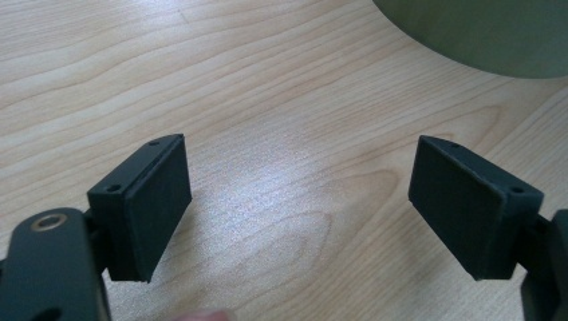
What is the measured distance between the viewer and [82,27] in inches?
5.95

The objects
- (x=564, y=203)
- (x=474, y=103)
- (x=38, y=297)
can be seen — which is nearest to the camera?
(x=38, y=297)

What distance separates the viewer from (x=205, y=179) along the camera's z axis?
0.115 metres

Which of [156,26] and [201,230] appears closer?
[201,230]

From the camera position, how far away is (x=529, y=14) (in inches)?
5.27

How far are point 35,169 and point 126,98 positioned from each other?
0.147 ft

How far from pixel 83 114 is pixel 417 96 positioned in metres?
0.158

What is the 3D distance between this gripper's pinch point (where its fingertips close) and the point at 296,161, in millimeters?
17

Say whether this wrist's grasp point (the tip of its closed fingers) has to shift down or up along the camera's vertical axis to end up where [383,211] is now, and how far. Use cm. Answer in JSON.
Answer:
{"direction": "down", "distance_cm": 2.5}

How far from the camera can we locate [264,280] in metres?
0.099

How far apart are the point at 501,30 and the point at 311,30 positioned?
97 mm

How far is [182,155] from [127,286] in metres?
0.047

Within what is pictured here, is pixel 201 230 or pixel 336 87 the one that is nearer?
pixel 201 230

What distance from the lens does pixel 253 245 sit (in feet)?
0.343

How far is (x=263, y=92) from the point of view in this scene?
141 millimetres

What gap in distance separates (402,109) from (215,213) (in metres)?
0.103

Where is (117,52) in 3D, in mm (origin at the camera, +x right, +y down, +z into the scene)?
(-83, -54, 144)

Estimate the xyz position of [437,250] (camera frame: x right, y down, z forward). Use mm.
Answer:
(59, 35, 110)

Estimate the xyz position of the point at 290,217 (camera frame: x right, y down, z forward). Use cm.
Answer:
(0.2, 2.2, 11.1)

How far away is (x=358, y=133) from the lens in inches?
5.30

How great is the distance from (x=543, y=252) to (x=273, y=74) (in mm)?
123

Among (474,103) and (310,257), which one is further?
(474,103)

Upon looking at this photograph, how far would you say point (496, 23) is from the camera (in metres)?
0.142

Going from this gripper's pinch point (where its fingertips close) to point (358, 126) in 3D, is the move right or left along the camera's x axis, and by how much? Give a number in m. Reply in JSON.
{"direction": "right", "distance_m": 0.030}

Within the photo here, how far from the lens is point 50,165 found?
0.112 metres

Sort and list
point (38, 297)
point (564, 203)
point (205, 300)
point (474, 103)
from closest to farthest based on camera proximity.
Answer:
point (38, 297)
point (205, 300)
point (564, 203)
point (474, 103)

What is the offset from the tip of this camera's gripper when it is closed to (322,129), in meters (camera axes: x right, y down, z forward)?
(0.013, -0.010, 0.026)
